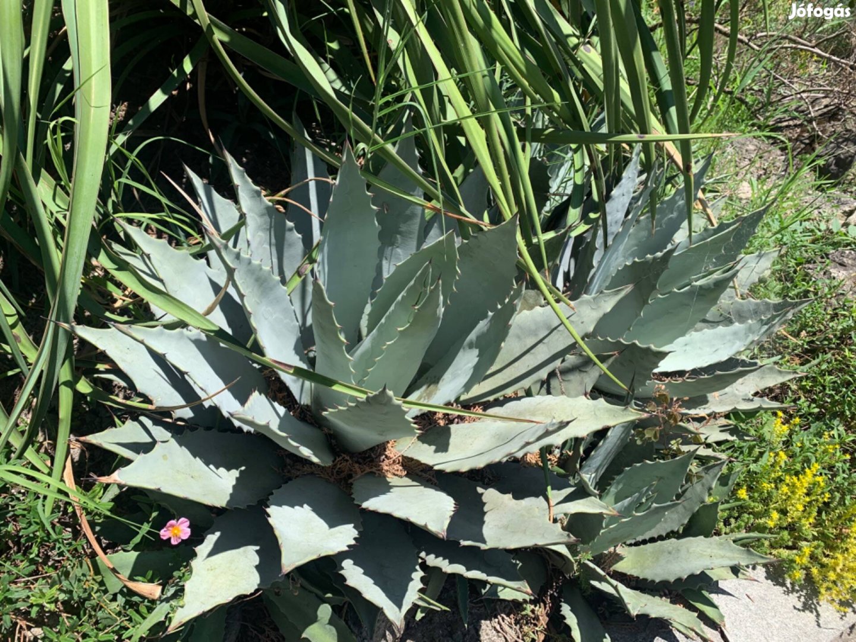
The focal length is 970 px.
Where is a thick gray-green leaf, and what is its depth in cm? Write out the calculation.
Pixel: (513, 432)
Endpoints: (408, 455), (638, 414)
Size in pixels = sqrt((638 - 408)^2 + (455 - 414)^2) = 234 px
Real size: about 25.0 cm
Distance from the camera = focal length * real size / size in pixels = 970 * 25.0 / 234 = 103.6 cm
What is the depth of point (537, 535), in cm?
100.3
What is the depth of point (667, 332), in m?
1.23
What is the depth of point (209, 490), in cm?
99.7
